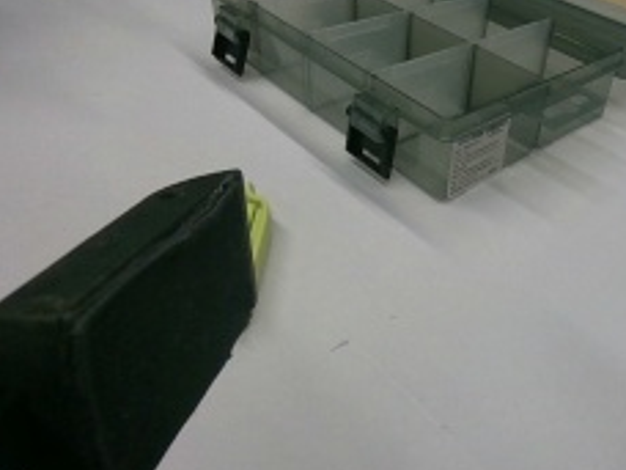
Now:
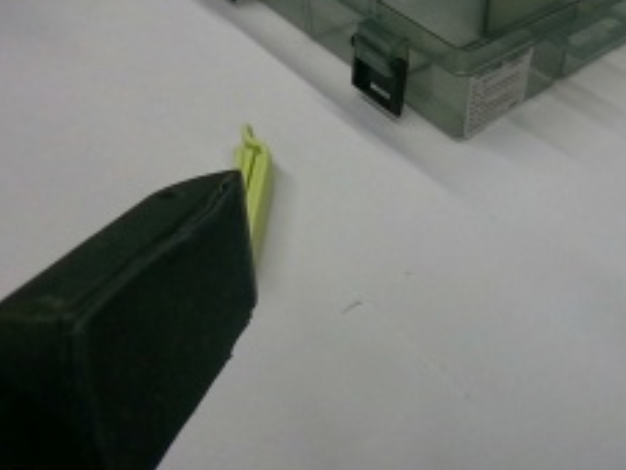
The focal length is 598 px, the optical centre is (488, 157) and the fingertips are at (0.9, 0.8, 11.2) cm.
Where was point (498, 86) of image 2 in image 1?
[478, 153]
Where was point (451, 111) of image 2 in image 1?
[436, 175]
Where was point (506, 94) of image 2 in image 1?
[486, 161]
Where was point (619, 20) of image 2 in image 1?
[587, 97]
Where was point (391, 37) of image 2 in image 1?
[383, 107]
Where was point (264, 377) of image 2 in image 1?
[255, 407]
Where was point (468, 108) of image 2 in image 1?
[451, 172]
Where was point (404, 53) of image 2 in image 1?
[395, 122]
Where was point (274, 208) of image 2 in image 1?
[271, 257]
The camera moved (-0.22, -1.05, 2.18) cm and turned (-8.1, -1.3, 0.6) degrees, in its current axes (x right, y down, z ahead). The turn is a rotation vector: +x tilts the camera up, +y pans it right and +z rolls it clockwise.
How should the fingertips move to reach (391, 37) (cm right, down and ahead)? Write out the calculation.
Same point in image 1: (383, 107)
Lens distortion: small
Corrected for the turn = (383, 107) rotated by (8.1, 1.3, -0.6) degrees = (394, 22)
Disparity in y = 22 − 37 = -15 px
Pixels from centre = 22 − 157 = -135 px
Depth = (focal length × move down − pixels from centre × move ahead) ÷ disparity = (598 × (-1.05) − (-135) × 2.18) ÷ (-15) = (-627.9 − (-294.3)) ÷ (-15) = -333.6 ÷ (-15) = 22.2 cm
Right of the camera = (x − centre x) × depth ÷ focal length = (391 − 488) × 22.2 ÷ 598 = -3.6 cm
Down from the camera = (y − centre y) × depth ÷ focal length = (37 − 157) × 22.2 ÷ 598 = -4.5 cm
Offset = (right, down, depth) − fingertips = (-3.6, -4.5, 22.2) − (0.9, 0.8, 11.2) = (-4.5, -5.3, 11.0) cm
Would the fingertips close on that exact spot? no
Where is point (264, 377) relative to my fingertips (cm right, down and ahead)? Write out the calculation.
Same point in image 1: (255, 407)
Lens distortion: small
Corrected for the turn = (255, 407) rotated by (8.1, 1.3, -0.6) degrees = (283, 313)
Disparity in y = 313 − 377 = -64 px
Pixels from centre = 313 − 157 = 156 px
Depth = (focal length × move down − pixels from centre × move ahead) ÷ disparity = (598 × (-1.05) − 156 × 2.18) ÷ (-64) = (-627.9 − 340.08) ÷ (-64) = -967.98 ÷ (-64) = 15.1 cm
Right of the camera = (x − centre x) × depth ÷ focal length = (264 − 488) × 15.1 ÷ 598 = -5.7 cm
Down from the camera = (y − centre y) × depth ÷ focal length = (377 − 157) × 15.1 ÷ 598 = 5.6 cm
Offset = (right, down, depth) − fingertips = (-5.7, 5.6, 15.1) − (0.9, 0.8, 11.2) = (-6.6, 4.8, 3.9) cm
Would the fingertips close on that exact spot? no
